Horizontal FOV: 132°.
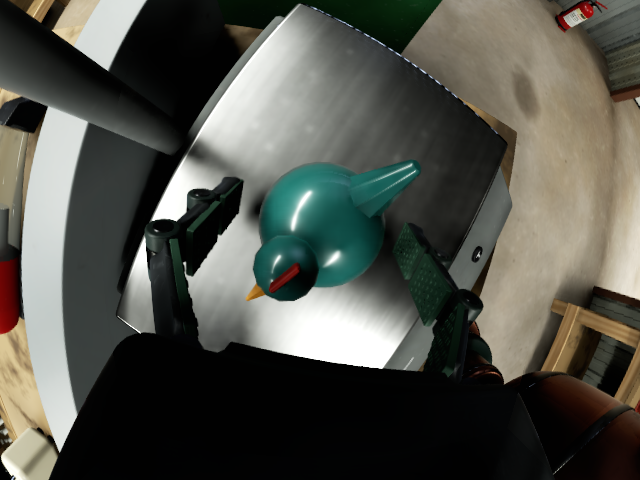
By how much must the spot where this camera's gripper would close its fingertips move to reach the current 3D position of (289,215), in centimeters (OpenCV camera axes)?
(-1.7, -0.3, -3.0)

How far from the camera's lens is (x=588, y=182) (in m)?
1.338

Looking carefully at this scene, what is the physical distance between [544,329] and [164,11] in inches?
89.15

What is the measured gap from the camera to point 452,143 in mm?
201

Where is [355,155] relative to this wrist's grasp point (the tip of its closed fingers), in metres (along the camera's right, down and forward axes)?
(0.025, -0.052, 0.025)

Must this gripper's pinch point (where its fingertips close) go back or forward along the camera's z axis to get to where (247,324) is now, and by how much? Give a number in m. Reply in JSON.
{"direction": "forward", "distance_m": 0.031}

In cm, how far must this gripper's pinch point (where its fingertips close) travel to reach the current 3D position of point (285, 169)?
5.2

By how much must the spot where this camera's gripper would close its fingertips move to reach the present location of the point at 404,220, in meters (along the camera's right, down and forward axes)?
(0.063, -0.005, 0.034)

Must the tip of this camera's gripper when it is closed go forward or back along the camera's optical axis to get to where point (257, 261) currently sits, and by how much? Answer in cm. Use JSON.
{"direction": "back", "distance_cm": 4.9}

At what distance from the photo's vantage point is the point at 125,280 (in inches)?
8.14

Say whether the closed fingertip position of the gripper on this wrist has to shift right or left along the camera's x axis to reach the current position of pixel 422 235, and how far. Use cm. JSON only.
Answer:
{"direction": "right", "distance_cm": 6.3}

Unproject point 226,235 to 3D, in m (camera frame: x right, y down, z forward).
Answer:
(-0.067, -0.003, 0.192)

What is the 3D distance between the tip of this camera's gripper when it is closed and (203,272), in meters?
0.097

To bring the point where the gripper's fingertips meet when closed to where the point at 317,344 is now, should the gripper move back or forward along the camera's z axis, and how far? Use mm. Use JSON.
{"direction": "forward", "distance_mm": 38}

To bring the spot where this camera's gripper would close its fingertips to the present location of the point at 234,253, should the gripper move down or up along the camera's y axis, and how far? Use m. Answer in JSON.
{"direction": "down", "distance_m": 0.019}

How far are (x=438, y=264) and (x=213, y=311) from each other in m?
0.162

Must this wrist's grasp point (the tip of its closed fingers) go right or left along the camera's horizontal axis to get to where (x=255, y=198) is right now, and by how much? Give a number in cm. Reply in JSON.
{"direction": "left", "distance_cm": 4.7}

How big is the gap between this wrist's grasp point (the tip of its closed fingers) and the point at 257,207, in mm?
53

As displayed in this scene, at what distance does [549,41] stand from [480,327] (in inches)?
85.64

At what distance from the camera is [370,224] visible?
146 mm
